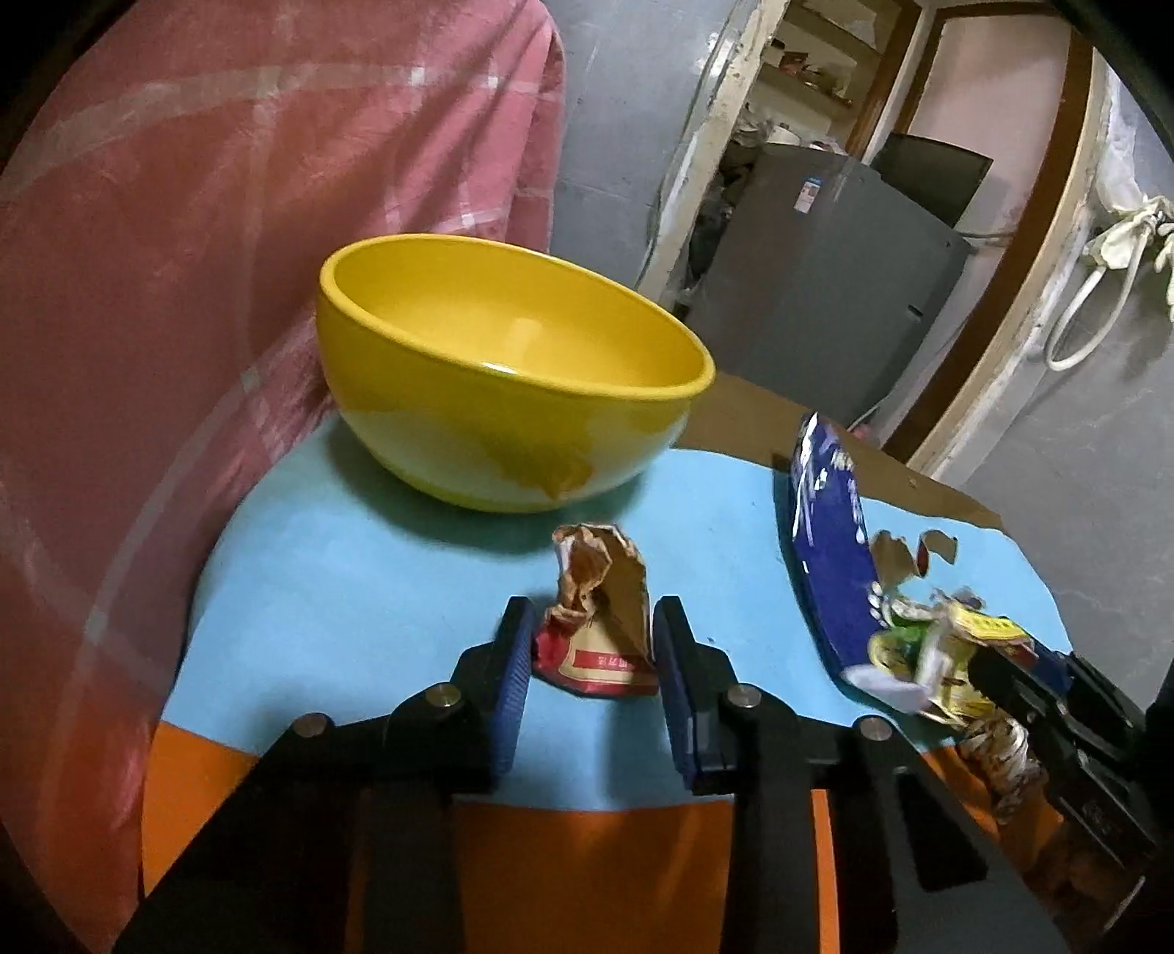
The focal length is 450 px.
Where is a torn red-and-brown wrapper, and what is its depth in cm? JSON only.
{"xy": [593, 643], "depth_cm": 11.7}
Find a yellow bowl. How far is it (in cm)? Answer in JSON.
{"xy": [507, 379], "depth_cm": 9.9}
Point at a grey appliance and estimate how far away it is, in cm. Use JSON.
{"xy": [829, 276], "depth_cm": 87.5}
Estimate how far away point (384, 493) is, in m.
0.148
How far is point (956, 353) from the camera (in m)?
0.706
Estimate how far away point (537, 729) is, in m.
0.109
